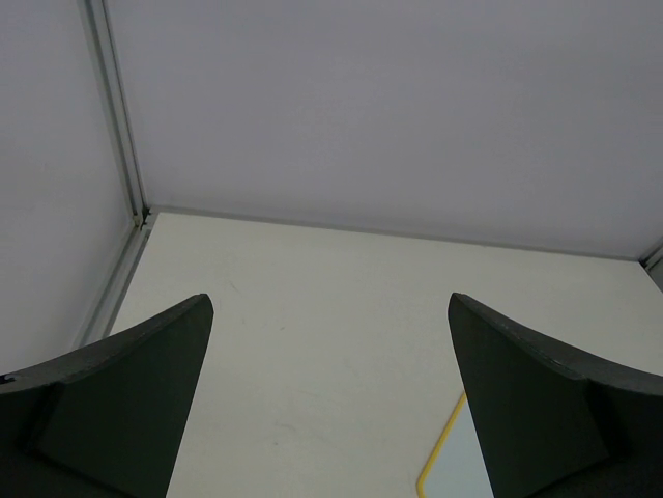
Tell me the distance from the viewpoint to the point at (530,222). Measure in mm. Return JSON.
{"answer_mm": 888}
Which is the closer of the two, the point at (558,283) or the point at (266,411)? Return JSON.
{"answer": "point at (266,411)"}
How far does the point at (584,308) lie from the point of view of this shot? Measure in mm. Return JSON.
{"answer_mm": 813}
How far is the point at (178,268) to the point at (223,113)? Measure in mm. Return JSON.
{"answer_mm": 281}
